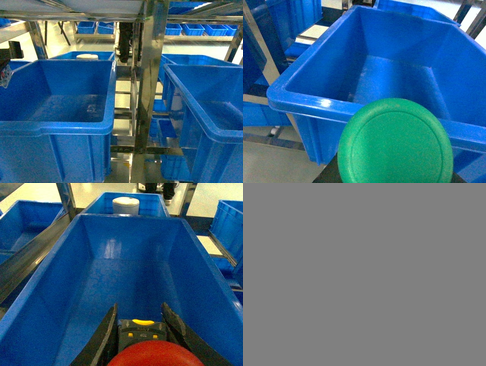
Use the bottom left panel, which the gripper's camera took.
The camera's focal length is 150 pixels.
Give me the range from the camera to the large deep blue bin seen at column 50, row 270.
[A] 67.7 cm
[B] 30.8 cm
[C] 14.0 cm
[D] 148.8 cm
B
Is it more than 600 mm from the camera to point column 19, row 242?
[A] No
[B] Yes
B
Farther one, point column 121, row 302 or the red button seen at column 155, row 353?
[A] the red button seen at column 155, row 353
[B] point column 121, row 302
B
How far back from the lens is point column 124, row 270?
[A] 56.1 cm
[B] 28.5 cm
A
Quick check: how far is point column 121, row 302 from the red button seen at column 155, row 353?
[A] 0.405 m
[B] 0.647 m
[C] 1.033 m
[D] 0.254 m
A
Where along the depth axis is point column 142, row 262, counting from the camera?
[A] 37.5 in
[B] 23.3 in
B
